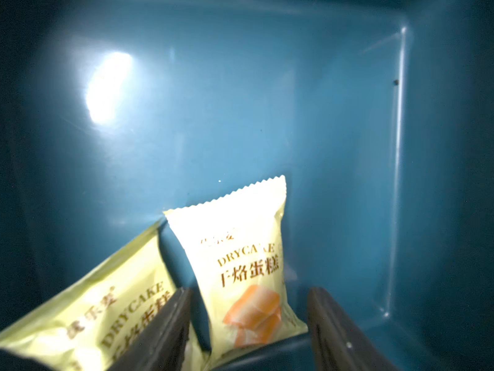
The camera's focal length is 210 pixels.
Along its own axes, the gripper should go toward the pale yellow cookie packet at pixel (x=227, y=231) by 0.3 inches left and 1.1 inches up.
Along where the gripper points, the separation between its tips and the pale yellow cookie packet at pixel (x=227, y=231) is 0.5 inches.
